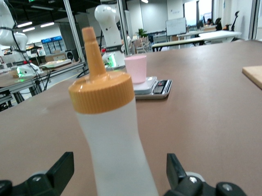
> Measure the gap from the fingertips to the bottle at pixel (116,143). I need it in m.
0.047 m.
